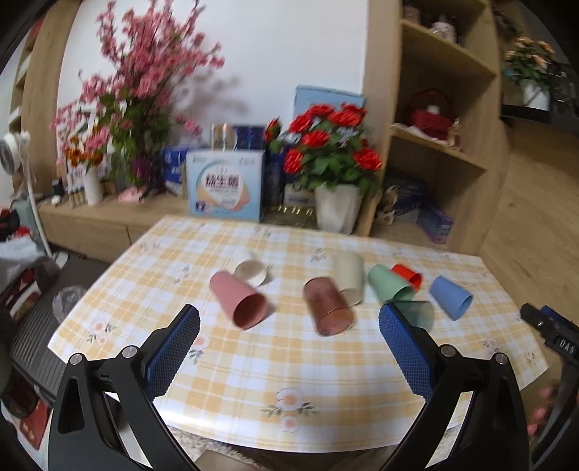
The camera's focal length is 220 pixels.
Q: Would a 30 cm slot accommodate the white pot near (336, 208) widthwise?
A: Yes
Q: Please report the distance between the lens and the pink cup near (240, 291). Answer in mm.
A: 341 mm
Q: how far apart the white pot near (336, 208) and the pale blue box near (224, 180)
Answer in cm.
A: 38.8 cm
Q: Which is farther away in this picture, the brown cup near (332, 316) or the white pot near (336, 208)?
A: The white pot
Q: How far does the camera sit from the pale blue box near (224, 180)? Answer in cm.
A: 72.4 cm
